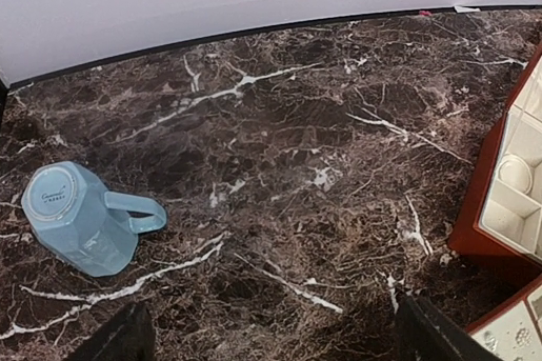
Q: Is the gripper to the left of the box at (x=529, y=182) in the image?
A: Yes
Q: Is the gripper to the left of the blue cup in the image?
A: No
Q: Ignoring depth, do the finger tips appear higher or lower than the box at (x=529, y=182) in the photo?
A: Lower
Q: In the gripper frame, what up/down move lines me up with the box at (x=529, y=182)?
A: Down: 5.0 inches
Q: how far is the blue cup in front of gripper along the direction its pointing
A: 5.2 inches
